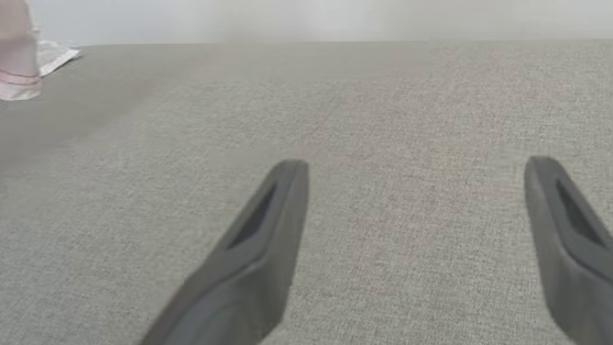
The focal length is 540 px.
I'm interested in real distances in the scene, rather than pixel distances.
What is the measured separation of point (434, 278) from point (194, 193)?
0.158m

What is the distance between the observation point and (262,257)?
8.9 centimetres

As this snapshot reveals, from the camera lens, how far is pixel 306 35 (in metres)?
0.675

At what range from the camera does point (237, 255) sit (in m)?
0.090

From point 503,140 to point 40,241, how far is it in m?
0.268

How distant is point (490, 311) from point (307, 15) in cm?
51.7

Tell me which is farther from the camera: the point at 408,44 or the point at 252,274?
the point at 408,44

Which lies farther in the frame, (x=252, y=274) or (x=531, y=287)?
(x=531, y=287)

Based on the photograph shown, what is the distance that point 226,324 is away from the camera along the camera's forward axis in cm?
8.0

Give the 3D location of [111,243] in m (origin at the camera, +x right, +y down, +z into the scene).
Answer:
(-0.102, 0.038, 0.319)

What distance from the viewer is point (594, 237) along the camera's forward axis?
0.271ft

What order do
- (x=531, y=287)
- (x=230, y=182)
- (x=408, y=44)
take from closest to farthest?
(x=531, y=287) → (x=230, y=182) → (x=408, y=44)

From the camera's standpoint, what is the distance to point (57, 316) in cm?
28.9

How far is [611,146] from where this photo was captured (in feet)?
0.847

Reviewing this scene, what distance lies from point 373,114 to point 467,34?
28.5 cm

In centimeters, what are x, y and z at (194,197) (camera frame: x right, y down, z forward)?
(-6.1, 1.4, 32.7)

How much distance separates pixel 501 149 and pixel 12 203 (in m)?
0.306

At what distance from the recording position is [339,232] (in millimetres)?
270

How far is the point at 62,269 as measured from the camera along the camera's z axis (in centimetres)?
31.5

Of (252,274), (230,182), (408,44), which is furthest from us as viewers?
(408,44)

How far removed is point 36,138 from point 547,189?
1.427 feet

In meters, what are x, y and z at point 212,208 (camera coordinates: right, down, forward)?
(-0.049, 0.019, 0.314)
